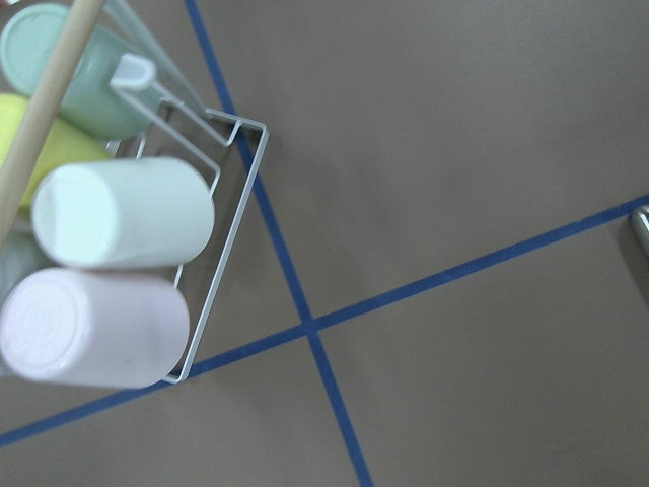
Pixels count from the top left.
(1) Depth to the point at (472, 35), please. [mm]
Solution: About 415 mm.
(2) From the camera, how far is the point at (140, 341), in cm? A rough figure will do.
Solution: About 26 cm.
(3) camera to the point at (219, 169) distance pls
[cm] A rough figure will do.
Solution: About 41 cm.
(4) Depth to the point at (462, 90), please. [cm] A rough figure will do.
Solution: About 41 cm.
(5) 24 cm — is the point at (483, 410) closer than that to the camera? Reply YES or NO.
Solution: NO.
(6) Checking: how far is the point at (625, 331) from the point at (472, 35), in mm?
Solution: About 277 mm.
